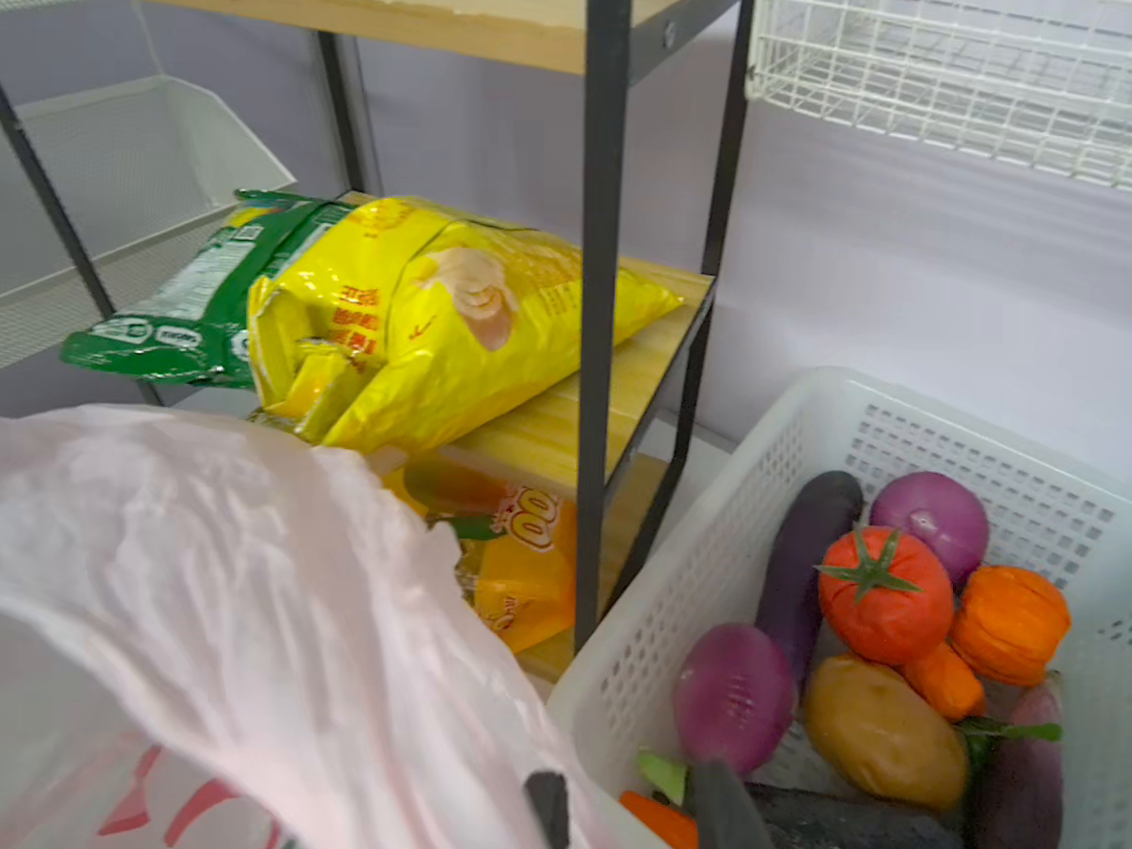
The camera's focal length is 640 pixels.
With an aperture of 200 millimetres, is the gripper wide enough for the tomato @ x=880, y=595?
Yes

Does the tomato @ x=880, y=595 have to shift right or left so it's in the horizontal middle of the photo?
Left

